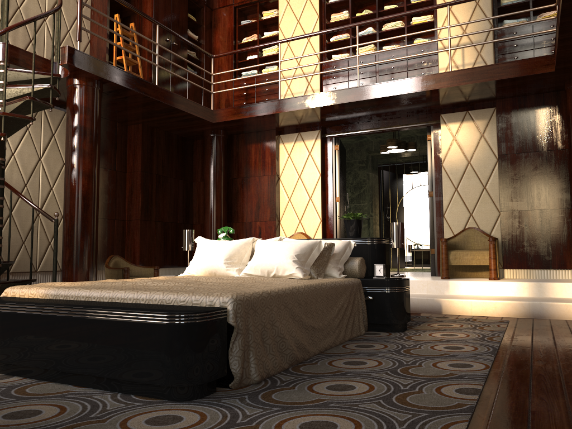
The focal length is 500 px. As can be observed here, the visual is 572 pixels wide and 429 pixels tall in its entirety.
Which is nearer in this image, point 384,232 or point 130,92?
point 130,92

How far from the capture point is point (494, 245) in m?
4.90

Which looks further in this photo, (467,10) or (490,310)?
(467,10)

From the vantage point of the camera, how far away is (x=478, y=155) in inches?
216

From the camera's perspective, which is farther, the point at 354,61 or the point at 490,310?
the point at 354,61

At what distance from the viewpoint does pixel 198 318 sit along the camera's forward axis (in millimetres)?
1821

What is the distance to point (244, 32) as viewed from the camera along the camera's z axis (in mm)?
7412

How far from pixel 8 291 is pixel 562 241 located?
4870 mm

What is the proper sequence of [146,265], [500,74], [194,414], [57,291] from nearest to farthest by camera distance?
1. [194,414]
2. [57,291]
3. [500,74]
4. [146,265]

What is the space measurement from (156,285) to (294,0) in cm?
533

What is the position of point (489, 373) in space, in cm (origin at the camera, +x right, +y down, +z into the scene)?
(91, 71, 221)

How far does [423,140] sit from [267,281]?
5200mm

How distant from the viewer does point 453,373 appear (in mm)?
2185

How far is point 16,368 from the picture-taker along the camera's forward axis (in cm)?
219

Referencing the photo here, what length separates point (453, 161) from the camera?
561cm

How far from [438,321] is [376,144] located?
4259 mm

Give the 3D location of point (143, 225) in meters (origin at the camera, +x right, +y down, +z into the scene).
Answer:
(-1.78, 0.14, 6.20)

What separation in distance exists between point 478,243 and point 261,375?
3902mm

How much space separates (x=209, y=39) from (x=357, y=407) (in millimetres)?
6579

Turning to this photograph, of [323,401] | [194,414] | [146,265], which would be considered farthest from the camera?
[146,265]

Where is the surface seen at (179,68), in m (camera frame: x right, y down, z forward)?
(-1.43, -1.96, 6.66)

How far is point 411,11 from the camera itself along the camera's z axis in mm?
5225

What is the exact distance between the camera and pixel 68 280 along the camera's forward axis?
448cm
